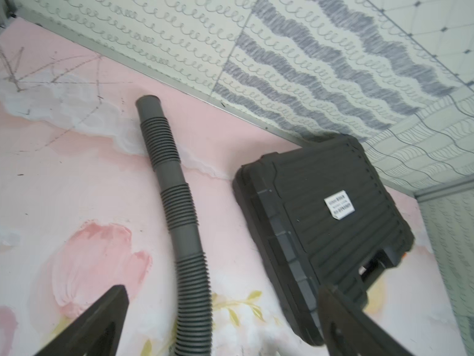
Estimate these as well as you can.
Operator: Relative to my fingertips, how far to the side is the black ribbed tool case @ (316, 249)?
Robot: Around 0.150 metres to the right.
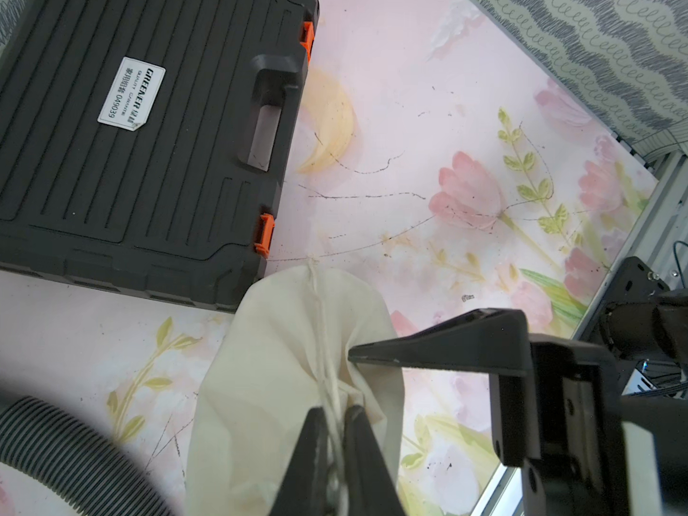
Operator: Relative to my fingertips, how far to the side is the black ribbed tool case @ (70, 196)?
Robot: Around 0.229 metres to the left.
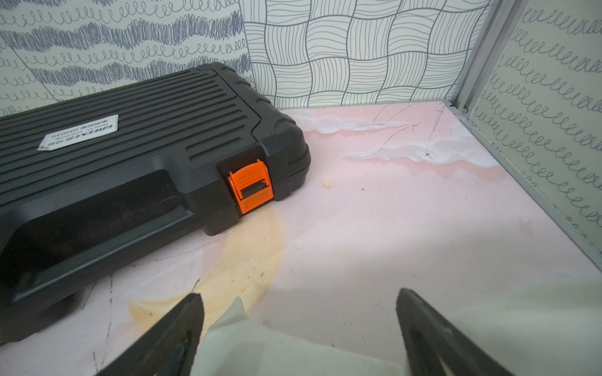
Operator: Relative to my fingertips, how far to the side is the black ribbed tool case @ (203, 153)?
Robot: Around 0.087 metres to the left.
